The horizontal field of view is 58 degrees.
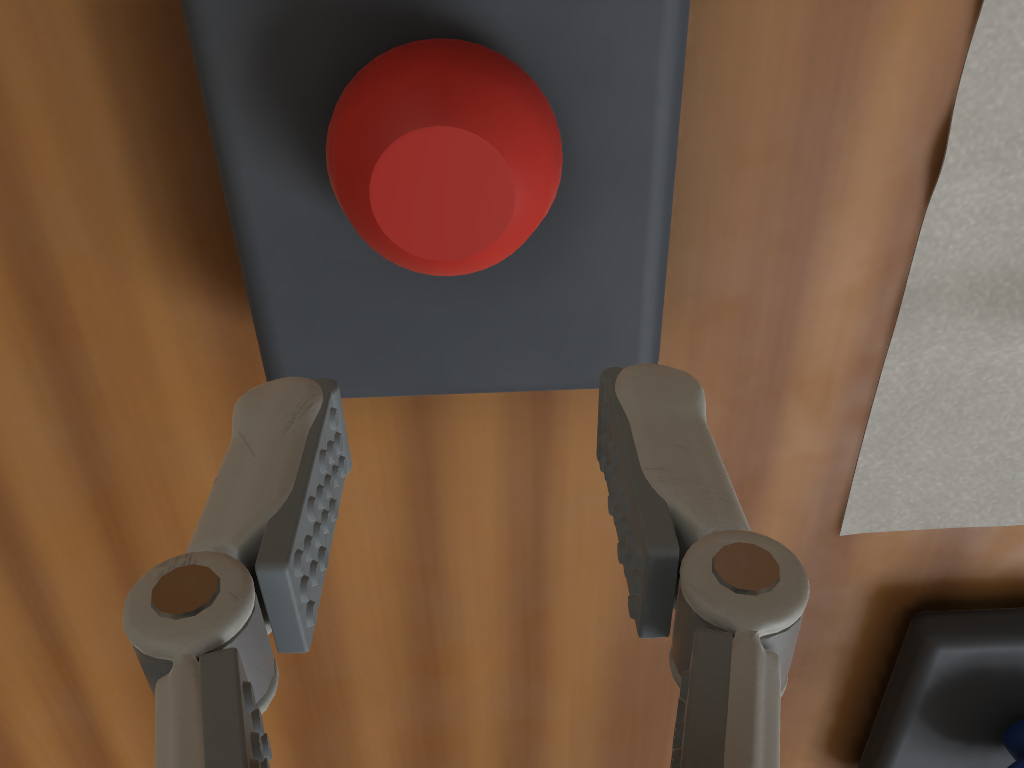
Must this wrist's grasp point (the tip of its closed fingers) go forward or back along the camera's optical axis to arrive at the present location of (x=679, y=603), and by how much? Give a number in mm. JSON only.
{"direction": "back", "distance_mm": 24}

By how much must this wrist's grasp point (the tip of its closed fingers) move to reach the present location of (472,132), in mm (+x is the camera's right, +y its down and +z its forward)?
(-3, -60, 61)

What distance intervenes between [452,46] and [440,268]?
0.046 metres

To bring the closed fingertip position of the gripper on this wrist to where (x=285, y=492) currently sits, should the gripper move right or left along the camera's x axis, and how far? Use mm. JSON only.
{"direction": "left", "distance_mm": 21}

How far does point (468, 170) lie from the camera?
0.608 feet

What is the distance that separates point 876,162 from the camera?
253 mm

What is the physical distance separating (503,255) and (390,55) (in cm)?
4.8

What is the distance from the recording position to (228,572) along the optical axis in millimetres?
94

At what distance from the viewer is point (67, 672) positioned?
1.227ft

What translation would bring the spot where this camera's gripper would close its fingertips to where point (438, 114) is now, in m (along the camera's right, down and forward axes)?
(-0.009, -0.063, 0.060)

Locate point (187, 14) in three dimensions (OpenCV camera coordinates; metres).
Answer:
(-0.068, -0.078, 0.193)

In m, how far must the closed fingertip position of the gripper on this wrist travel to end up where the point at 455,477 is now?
0.199

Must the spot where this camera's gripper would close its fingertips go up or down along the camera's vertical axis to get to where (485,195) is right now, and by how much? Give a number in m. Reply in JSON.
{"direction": "up", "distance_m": 0.049}

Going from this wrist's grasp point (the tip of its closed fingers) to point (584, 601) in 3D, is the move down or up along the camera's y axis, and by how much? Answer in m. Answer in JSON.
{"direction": "down", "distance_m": 0.075}

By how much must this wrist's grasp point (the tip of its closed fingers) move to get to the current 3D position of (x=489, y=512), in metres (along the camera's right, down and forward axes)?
(-0.003, 0.036, 0.208)

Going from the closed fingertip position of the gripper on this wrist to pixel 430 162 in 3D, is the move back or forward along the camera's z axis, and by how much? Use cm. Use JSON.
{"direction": "forward", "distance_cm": 6.4}

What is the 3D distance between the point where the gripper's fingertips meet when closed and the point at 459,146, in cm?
8.5

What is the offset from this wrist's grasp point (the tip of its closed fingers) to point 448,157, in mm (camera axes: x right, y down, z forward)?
(-7, -56, 64)

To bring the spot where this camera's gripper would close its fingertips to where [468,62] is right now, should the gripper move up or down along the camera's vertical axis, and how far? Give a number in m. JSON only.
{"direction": "up", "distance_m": 0.075}

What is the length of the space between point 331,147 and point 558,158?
49mm
